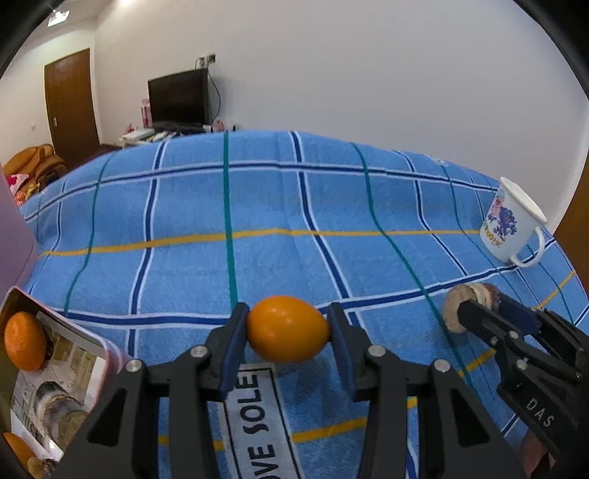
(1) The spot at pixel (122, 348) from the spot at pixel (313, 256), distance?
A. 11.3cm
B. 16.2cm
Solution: B
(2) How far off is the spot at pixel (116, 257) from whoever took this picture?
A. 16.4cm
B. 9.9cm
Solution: A
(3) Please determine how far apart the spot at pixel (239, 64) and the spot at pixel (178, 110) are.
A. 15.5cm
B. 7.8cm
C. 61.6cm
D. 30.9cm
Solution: C
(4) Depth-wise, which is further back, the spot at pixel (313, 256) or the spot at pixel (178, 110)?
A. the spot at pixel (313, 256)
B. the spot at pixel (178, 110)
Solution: B
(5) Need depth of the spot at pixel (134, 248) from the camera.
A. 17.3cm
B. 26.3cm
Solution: A
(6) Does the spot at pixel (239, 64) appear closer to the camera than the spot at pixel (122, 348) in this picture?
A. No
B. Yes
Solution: A
